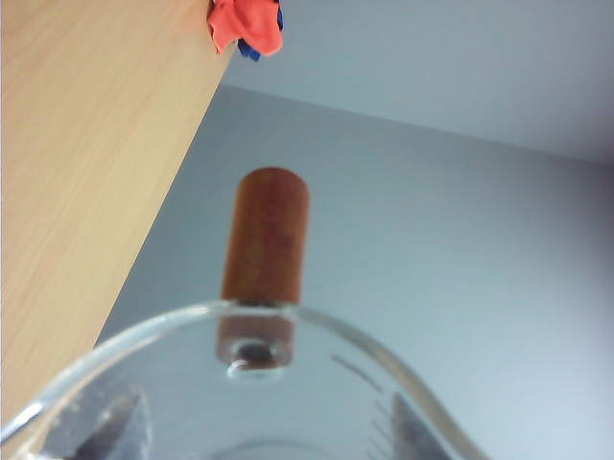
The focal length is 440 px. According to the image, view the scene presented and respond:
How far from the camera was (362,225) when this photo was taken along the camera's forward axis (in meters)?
2.008

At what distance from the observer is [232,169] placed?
2.143 m

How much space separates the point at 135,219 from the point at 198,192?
1.442m

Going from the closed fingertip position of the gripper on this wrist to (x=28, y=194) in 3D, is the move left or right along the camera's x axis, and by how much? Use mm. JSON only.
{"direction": "left", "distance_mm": 247}

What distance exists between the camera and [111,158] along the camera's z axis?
52.5cm

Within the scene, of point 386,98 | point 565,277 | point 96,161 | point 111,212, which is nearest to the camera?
point 96,161

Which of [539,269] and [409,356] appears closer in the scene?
[409,356]

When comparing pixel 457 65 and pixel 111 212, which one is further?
pixel 457 65

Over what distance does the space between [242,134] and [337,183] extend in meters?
0.581

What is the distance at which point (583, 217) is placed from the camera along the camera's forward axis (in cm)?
206.1

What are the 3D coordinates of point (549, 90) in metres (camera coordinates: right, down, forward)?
(1.082, -0.632, 2.004)

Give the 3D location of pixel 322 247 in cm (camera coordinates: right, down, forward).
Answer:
(4.6, 8.5, 192.7)

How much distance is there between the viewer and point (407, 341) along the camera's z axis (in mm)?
1702

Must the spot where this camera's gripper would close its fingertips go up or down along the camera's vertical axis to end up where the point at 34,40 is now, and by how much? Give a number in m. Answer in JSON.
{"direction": "up", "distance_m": 0.193}

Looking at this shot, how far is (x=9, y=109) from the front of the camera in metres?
0.351

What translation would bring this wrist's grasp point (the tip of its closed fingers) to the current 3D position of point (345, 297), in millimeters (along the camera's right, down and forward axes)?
(146, 247, 1699)

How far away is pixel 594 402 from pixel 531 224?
2.568ft

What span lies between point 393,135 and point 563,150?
871mm

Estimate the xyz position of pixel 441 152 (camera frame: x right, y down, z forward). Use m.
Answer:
(0.674, -0.396, 2.279)

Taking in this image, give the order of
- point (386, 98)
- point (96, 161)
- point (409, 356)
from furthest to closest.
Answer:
point (386, 98) → point (409, 356) → point (96, 161)

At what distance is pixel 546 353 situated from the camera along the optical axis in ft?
5.600

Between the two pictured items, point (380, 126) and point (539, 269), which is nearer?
point (539, 269)

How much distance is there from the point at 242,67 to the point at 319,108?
1.550ft

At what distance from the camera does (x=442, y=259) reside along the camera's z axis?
1.923 m

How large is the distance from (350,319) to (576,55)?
1451 millimetres

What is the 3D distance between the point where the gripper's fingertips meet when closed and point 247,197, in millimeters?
44

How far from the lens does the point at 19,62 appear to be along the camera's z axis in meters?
0.351
